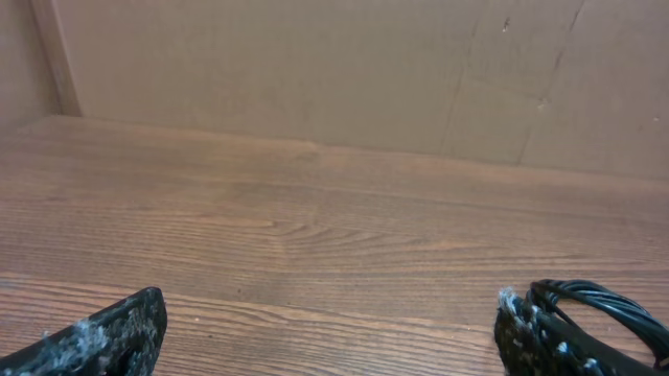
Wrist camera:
Q: Guess how far the spot at pixel (651,57) is from the lens. Measure in cm.
A: 52.3 cm
Q: Kindly provide the distance between the spot at pixel (156,272) and the spot at pixel (218,146). Measure in cm.
A: 29.2 cm
Q: Where along the depth axis is the spot at pixel (156,272), counting from the camera, in cm?
A: 32.1 cm
Q: Compared with the spot at pixel (42,273), is the spot at pixel (37,157) farther from the camera?
A: yes
Q: Could you estimate how far the spot at pixel (134,48) is from the camera, in cm?
A: 55.1 cm
Q: What's the depth of the spot at pixel (218,146) in this frame, in cm?
A: 57.0 cm
